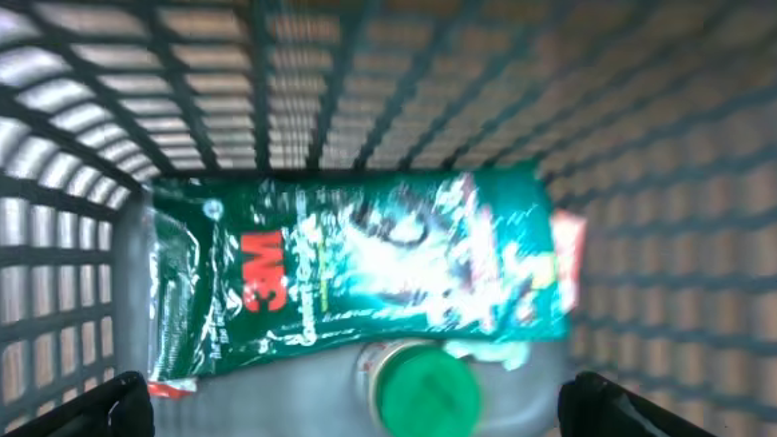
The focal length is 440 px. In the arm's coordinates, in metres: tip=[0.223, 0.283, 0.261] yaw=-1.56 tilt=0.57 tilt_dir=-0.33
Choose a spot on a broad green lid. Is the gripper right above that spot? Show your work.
Broad green lid: pixel (428, 388)
Going straight down, the gripper lands at: (298, 311)
Offset right in the picture ≈ 0.077 m
Offset up in the picture ≈ -0.044 m
Picture right, in the arm's axes = (cos(yaw), sin(yaw)) = (cos(-1.56), sin(-1.56)) = (0.011, -1.000)
Picture up, in the arm's axes = (-sin(yaw), cos(yaw)) = (1.000, 0.011)
Move = offset right × picture right + offset up × picture up = 0.077 × (0.011, -1.000) + (-0.044) × (1.000, 0.011) = (-0.043, -0.077) m
Target = tip + move = (0.223, 0.283) + (-0.043, -0.077) = (0.180, 0.206) m
Length of the move = √((-0.043)² + (-0.077)²) = 0.088 m
Lined up (within 0.02 m)? 0.088 ≥ 0.02, so no
